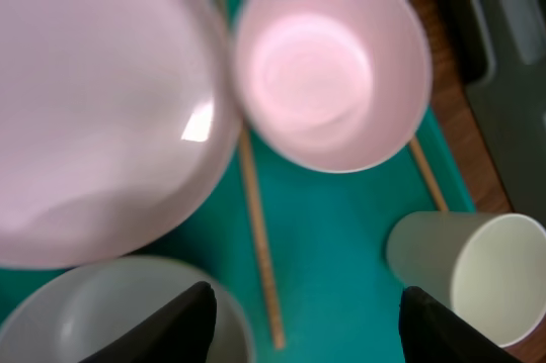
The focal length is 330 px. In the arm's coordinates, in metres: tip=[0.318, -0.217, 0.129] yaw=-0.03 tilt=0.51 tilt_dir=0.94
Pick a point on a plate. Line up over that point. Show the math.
Plate: pixel (85, 131)
Spot straight below the gripper: (248, 225)
Offset right in the picture ≈ -0.094 m
Offset up in the picture ≈ 0.058 m
Picture right, in the arm's axes = (cos(yaw), sin(yaw)) = (cos(-0.03), sin(-0.03)) = (1.000, -0.030)
Picture up, in the arm's axes = (-sin(yaw), cos(yaw)) = (0.030, 1.000)
Move = offset right * picture right + offset up * picture up = -0.094 * (1.000, -0.030) + 0.058 * (0.030, 1.000) = (-0.092, 0.061) m
New position = tip + move = (0.318, -0.217) + (-0.092, 0.061) = (0.226, -0.156) m
Distance to move = sqrt((-0.092)^2 + 0.061^2) = 0.110 m
Lined up to begin with (within 0.02 m)? 0.110 >= 0.02, so no
